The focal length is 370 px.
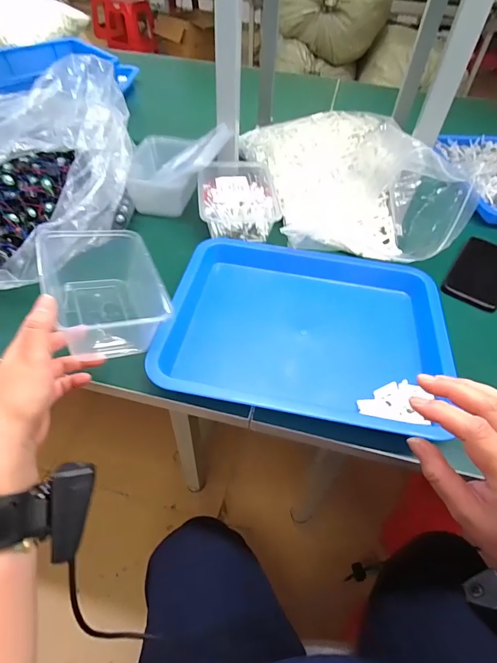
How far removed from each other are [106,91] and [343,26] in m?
1.630

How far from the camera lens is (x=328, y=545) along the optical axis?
38.18 inches

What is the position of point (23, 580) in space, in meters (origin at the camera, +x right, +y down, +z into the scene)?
(-0.166, 0.184, 0.275)

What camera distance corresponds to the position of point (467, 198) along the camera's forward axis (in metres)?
0.505

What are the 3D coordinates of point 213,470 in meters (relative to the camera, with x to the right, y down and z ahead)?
(-0.101, 0.401, 1.069)

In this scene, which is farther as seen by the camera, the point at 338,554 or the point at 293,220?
the point at 338,554

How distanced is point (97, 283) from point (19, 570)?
12.23 inches

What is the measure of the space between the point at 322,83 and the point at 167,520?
4.452 ft

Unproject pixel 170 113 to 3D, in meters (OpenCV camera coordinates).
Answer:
(-0.317, -0.886, 1.509)

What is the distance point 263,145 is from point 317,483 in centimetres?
83.2

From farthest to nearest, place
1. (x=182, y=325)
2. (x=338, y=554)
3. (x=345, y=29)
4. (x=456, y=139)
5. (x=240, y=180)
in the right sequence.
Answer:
(x=345, y=29), (x=338, y=554), (x=456, y=139), (x=240, y=180), (x=182, y=325)

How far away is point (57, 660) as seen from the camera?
772mm

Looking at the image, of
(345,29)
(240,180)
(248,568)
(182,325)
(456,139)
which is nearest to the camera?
(182,325)

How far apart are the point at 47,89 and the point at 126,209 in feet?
0.582

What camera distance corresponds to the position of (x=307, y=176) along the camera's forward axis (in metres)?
0.627

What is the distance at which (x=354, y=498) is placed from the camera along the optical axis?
0.961m

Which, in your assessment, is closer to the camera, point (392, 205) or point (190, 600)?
point (190, 600)

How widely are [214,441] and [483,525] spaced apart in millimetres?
886

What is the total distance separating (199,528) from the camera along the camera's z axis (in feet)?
1.778

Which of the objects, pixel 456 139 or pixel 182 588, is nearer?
pixel 182 588

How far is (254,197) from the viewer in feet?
1.856

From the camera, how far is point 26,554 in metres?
0.278

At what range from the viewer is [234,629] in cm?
48.0
